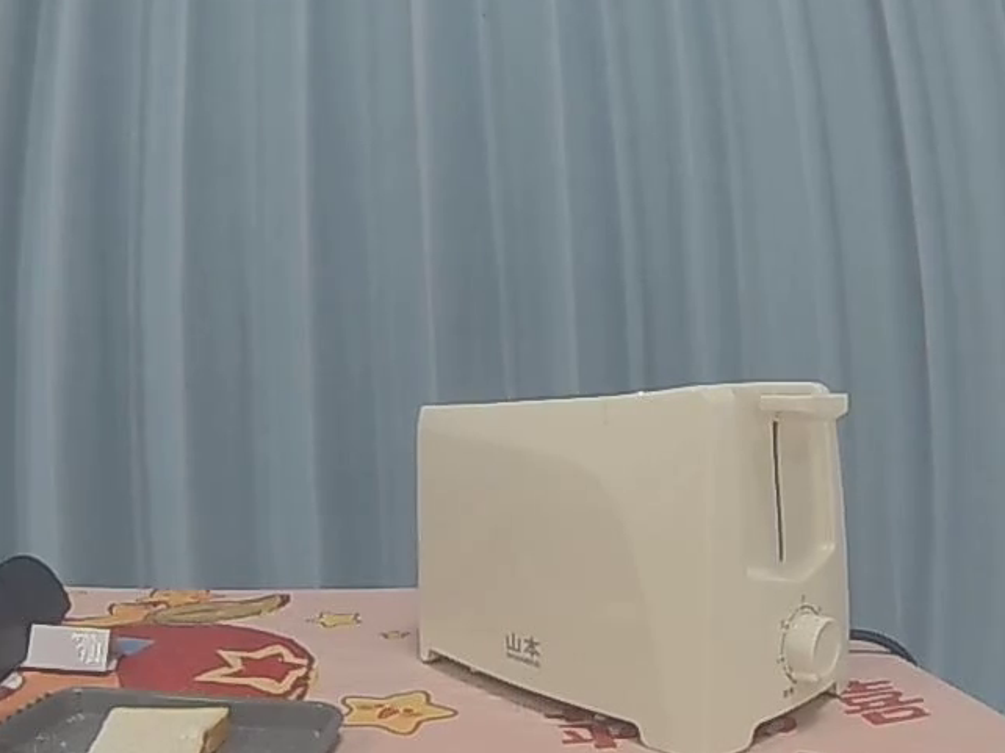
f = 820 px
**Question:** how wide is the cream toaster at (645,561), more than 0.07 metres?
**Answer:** Yes

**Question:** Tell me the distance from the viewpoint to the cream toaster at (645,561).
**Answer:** Its depth is about 0.343 metres.

